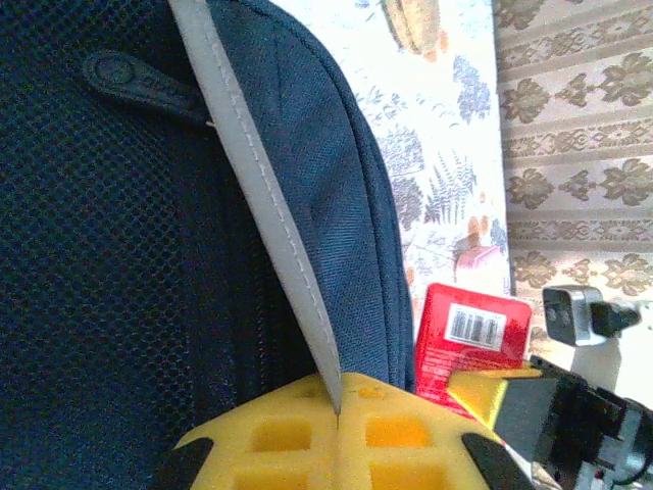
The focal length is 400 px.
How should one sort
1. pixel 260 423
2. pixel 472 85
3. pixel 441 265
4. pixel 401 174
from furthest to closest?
1. pixel 472 85
2. pixel 441 265
3. pixel 401 174
4. pixel 260 423

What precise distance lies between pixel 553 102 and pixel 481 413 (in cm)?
53.7

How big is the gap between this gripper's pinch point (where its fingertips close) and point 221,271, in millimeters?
46

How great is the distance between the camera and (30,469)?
8.3cm

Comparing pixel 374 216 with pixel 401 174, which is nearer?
pixel 374 216

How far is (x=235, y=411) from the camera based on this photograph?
0.073 metres

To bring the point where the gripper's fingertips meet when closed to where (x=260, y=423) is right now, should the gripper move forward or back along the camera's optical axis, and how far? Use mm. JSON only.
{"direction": "back", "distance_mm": 23}

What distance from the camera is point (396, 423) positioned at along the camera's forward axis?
0.234 feet

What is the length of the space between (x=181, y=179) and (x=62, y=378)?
0.055m

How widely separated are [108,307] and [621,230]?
0.700 m

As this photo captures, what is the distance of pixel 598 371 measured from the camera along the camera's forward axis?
0.276 m

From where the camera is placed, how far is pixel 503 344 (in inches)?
11.28

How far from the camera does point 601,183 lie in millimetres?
592

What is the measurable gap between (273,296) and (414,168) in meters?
0.334

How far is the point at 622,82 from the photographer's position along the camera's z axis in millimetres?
547

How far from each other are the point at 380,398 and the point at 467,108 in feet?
1.683

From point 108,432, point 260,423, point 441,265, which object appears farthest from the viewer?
point 441,265

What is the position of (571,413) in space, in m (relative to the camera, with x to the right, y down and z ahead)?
(0.162, 0.112, 0.263)

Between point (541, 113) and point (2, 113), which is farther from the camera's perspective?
point (541, 113)

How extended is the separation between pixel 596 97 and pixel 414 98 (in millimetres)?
342

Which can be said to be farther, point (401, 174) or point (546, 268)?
point (546, 268)

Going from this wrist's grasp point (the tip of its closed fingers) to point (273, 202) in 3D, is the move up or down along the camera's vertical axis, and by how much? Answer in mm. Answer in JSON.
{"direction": "up", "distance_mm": 44}

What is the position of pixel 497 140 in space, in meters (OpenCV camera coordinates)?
(0.253, -0.159, 0.599)

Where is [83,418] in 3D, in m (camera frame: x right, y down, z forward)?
(-0.057, 0.039, 0.090)

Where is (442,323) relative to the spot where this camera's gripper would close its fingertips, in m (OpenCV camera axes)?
(0.080, 0.022, 0.196)

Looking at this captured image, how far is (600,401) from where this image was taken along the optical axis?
0.253m

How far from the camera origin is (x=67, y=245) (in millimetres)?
90
